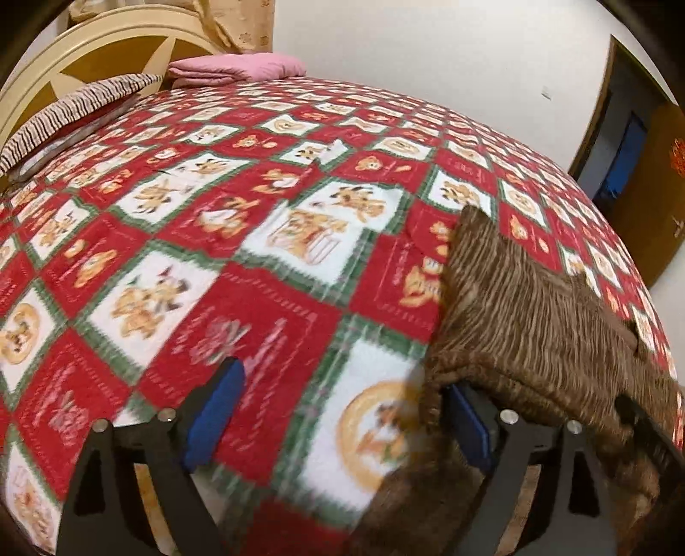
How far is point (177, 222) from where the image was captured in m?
0.181

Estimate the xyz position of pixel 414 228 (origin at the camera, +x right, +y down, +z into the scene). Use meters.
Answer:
(0.063, -0.050, 0.199)

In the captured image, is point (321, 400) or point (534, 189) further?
point (534, 189)

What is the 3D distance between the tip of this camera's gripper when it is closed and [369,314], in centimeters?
3.1

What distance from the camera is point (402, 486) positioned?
0.083 m

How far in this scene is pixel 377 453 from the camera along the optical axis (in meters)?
0.095

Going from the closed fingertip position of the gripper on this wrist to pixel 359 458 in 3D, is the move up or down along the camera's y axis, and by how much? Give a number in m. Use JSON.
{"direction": "down", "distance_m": 0.036}

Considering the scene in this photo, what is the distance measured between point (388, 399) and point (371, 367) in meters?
0.018

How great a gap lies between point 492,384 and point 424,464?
4.5 centimetres

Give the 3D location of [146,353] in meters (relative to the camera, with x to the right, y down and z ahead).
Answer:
(-0.100, 0.033, 0.110)

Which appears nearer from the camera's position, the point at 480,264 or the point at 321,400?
the point at 321,400

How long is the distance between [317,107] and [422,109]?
17.16 inches

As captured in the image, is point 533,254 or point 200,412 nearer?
point 200,412

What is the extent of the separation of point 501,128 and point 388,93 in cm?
122.5

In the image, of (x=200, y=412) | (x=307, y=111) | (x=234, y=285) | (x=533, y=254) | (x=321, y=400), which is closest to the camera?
(x=200, y=412)

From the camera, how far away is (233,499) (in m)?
0.075

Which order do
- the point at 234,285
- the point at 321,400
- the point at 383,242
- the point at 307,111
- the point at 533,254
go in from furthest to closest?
the point at 307,111, the point at 533,254, the point at 383,242, the point at 234,285, the point at 321,400

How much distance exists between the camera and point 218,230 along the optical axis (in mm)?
178

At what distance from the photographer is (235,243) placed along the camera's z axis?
169 millimetres

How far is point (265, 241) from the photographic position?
6.75 inches

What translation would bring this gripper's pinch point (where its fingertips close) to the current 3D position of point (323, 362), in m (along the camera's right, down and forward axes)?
(-0.005, -0.001, -0.010)

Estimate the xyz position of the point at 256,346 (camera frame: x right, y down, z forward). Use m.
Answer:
(-0.038, 0.027, 0.122)

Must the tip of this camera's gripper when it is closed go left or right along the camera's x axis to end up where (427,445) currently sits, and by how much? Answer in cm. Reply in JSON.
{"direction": "right", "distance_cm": 4.1}

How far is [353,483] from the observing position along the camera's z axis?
86 millimetres

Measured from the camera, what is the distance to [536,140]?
132.0 centimetres

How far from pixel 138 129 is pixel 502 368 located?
0.682 meters
